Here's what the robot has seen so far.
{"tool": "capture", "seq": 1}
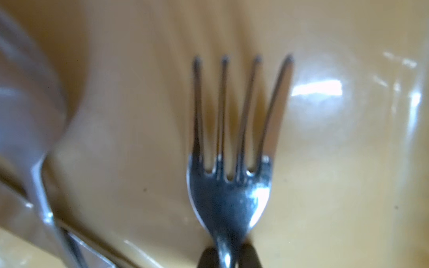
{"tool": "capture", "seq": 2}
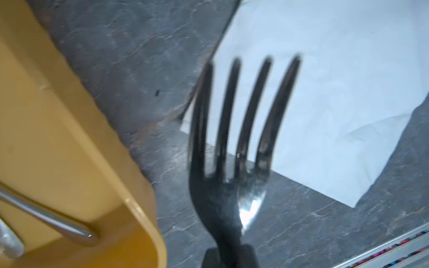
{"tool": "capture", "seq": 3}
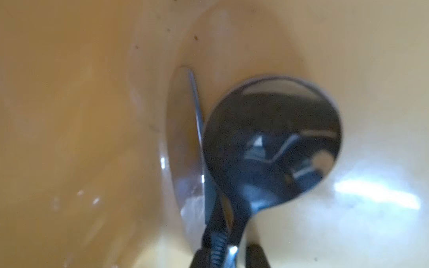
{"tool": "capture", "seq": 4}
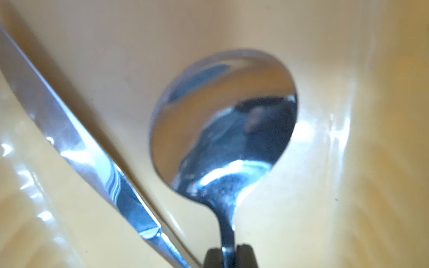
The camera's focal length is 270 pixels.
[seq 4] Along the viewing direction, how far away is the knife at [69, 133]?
Approximately 10 cm.
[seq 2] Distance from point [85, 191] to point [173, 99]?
Approximately 11 cm.
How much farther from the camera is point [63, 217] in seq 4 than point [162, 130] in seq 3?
5 cm.
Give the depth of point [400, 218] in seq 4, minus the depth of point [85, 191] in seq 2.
-15 cm.
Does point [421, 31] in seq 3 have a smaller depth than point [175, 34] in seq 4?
Yes.
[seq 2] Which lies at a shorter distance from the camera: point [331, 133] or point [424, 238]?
Point [331, 133].
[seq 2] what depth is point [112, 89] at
Approximately 20 cm.
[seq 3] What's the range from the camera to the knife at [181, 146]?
Approximately 8 cm.
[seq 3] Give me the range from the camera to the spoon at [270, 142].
Approximately 7 cm.
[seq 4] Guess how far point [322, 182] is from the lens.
Approximately 11 cm.
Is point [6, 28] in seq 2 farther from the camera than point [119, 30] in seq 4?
Yes.
